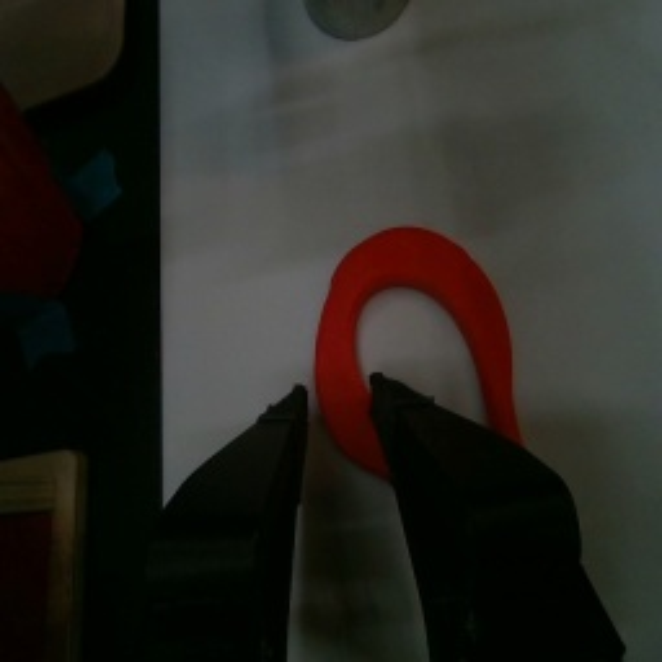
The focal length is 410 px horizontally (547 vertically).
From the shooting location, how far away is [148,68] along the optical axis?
203 millimetres

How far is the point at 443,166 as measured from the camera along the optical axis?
6.68 inches

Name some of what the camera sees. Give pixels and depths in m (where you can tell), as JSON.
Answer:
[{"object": "white cutting board", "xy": [285, 182], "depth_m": 0.181}, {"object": "red dough ring", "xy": [427, 324]}]

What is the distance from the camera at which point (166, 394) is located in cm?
16.8

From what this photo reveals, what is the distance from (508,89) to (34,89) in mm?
233

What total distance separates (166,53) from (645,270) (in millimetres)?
228

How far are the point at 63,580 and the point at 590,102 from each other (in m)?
0.25

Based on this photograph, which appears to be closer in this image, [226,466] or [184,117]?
[226,466]

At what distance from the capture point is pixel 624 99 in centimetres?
16.4

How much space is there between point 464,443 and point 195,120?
0.563ft

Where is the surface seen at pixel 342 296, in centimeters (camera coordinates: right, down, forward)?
(0.3, -1.2, 15.5)

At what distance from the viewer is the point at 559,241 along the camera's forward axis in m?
0.16

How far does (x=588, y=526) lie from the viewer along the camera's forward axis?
136 mm

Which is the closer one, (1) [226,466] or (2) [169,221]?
(1) [226,466]

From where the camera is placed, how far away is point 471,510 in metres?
0.07

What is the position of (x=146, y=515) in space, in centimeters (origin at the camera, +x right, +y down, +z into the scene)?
(-7.4, 5.3, 15.7)

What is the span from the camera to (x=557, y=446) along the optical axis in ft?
0.46

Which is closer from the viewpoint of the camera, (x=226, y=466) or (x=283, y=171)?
(x=226, y=466)
